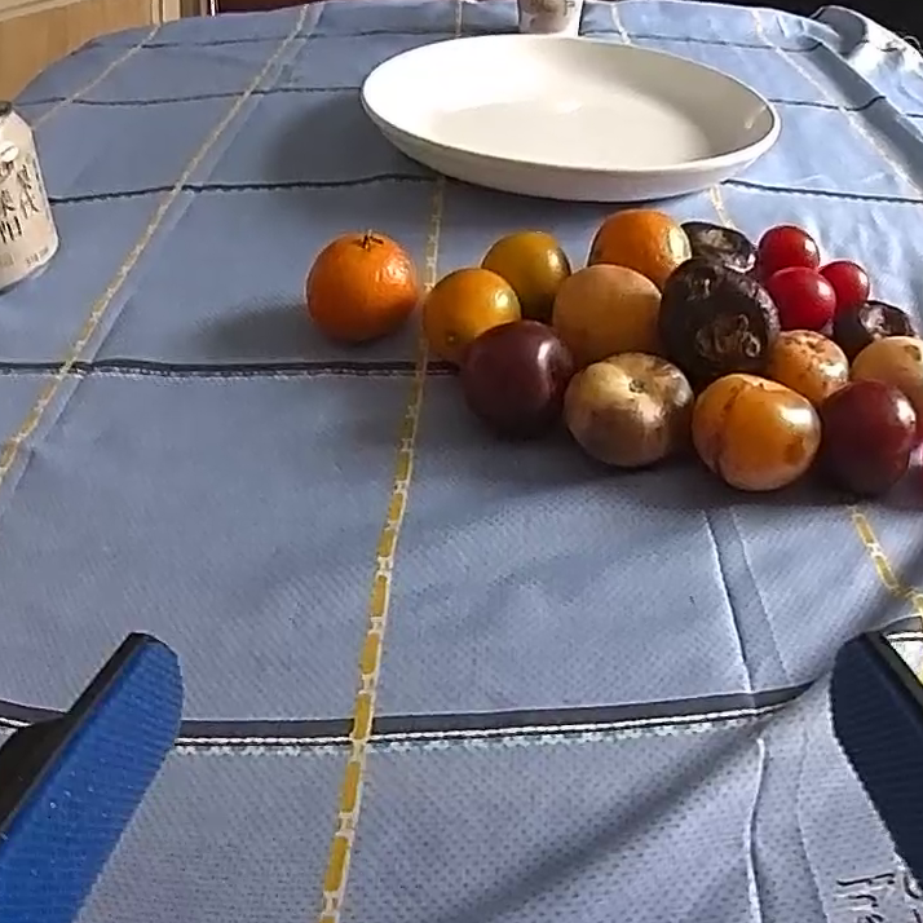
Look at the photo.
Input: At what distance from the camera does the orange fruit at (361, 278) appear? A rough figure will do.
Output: ~12 inches
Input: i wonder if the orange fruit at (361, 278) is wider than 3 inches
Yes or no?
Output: No
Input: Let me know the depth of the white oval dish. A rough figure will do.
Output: ~20 inches
